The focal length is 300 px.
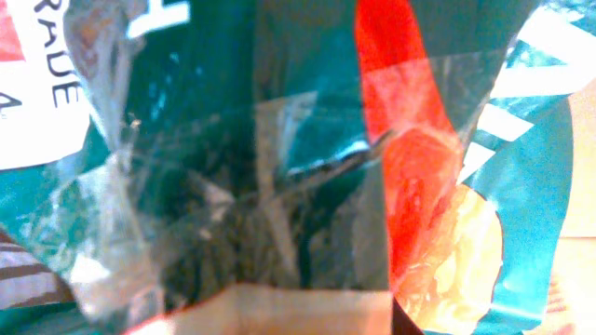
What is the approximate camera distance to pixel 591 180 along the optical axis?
15.07 inches

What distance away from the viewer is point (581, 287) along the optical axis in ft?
1.33

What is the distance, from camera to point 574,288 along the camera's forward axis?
40.5 centimetres
